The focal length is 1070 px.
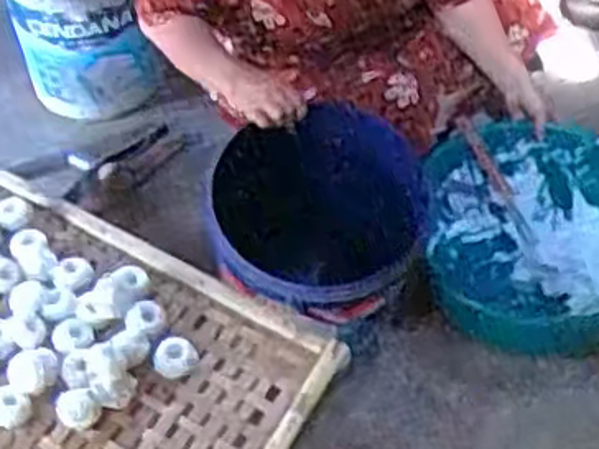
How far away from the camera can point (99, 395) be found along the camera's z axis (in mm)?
1302

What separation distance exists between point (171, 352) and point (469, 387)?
2.013 feet

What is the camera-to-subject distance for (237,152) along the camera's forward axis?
1.856 metres

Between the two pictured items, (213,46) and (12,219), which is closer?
(12,219)

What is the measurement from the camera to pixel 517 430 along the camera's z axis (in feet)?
5.641

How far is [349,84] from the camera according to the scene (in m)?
1.658

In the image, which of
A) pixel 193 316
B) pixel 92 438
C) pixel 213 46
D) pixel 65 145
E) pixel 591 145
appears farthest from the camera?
pixel 65 145

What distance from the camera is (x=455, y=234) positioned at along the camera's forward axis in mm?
1875

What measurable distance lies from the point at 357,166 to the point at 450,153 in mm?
215

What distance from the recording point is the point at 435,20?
1804mm

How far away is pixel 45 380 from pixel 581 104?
1504 mm

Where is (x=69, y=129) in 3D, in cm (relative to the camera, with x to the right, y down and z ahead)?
(-45.5, -18.9, 210.8)

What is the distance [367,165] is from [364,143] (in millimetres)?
64

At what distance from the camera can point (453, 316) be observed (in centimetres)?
182.7

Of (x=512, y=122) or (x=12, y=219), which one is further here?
(x=512, y=122)

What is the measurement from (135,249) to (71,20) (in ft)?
1.876

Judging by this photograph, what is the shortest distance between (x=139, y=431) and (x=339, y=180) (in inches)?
27.90

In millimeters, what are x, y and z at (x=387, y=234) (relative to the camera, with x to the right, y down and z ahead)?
(157, 18, 1929)

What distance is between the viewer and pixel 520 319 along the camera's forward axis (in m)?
1.830

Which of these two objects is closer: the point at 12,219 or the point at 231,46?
the point at 12,219

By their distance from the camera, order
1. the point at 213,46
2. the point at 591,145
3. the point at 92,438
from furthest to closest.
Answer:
the point at 591,145
the point at 213,46
the point at 92,438

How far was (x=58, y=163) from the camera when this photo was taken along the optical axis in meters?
2.089

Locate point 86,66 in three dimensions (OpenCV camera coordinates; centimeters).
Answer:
(-38.8, -28.8, 194.3)
